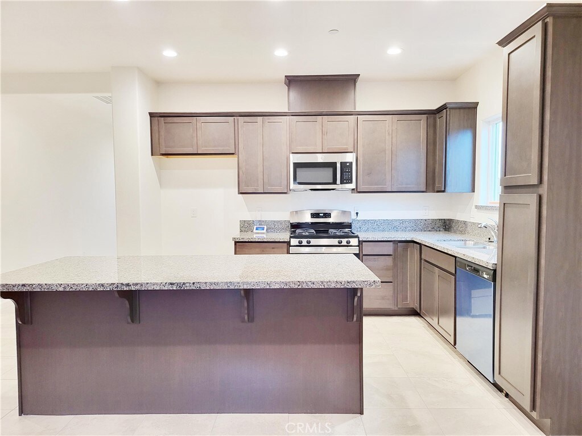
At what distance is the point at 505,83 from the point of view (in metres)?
2.12

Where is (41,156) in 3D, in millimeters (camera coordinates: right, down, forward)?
(-3427, -845, 4625)

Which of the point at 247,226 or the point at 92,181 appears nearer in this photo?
the point at 247,226

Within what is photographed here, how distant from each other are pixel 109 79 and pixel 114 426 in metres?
3.52

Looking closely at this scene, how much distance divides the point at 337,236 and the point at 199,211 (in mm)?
1800

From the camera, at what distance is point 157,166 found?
4145mm

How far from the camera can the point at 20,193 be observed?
178 inches

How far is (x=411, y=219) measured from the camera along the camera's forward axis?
422 centimetres

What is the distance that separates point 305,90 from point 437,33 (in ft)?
5.00

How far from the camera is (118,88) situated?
11.8 ft

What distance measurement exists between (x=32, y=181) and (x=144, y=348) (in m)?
3.89

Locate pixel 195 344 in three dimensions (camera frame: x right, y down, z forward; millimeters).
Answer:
(-573, 760, 2016)

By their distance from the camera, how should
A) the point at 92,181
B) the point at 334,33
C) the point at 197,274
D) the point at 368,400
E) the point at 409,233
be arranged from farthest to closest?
the point at 92,181, the point at 409,233, the point at 334,33, the point at 368,400, the point at 197,274

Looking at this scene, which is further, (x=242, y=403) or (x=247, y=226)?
(x=247, y=226)

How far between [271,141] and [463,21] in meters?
2.12

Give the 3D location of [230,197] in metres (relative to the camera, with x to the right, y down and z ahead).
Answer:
(-0.77, -0.26, 4.28)

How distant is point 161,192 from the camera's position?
168 inches

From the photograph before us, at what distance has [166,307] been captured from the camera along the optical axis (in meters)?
2.00

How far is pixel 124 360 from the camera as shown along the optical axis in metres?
2.02

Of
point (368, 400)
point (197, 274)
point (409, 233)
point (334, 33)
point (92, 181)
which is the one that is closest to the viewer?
point (197, 274)

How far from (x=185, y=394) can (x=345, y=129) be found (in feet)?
10.0

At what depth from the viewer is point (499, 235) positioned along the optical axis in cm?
215

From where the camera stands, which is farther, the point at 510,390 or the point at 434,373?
the point at 434,373
